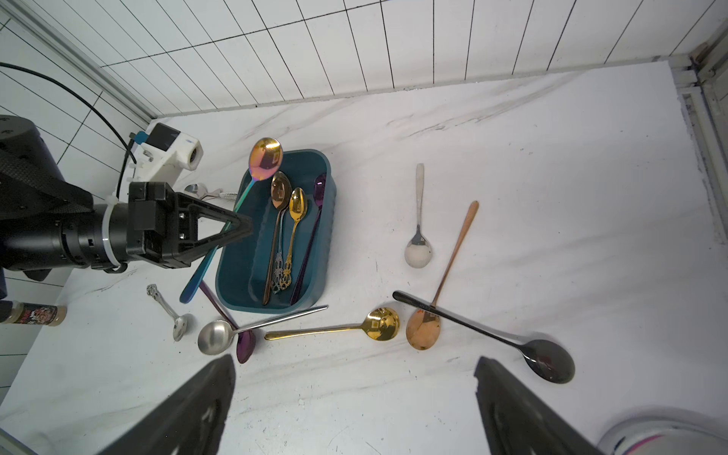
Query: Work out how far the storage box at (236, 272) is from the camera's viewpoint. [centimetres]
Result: 40.7
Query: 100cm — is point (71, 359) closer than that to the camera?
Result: yes
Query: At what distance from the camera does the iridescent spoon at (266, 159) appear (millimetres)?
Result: 334
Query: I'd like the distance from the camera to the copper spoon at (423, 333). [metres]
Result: 0.312
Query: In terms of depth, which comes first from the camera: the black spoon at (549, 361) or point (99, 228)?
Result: point (99, 228)
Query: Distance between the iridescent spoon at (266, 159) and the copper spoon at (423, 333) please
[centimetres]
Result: 28.7
